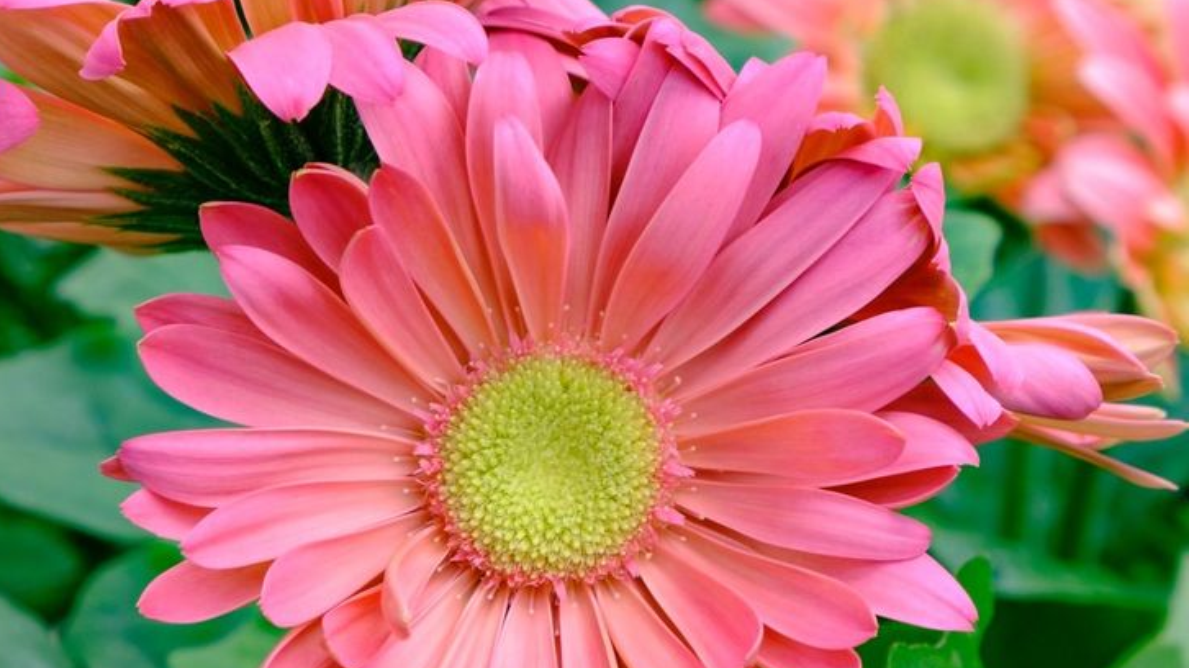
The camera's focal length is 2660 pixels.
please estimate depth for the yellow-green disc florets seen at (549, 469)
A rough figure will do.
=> ~28 cm
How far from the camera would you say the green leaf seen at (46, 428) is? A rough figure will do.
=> ~42 cm
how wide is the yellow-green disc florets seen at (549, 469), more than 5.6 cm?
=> No
